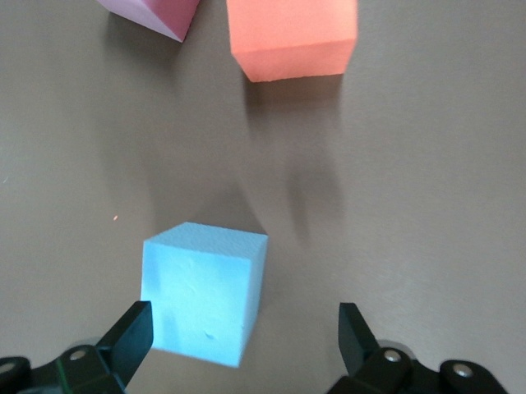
If the image is read out row by row starting from the top, is the small red foam block at [282, 38] reached after the blue block at [201, 270]?
no

If the blue block at [201, 270] and the small red foam block at [282, 38] were packed into a tray keeping their left-to-right order from the photo, which end would the small red foam block at [282, 38] go in, right or left?
right

Is it accurate to tell a viewer of this photo that the small red foam block at [282, 38] sits on the right side of the blue block at [201, 270]?
yes

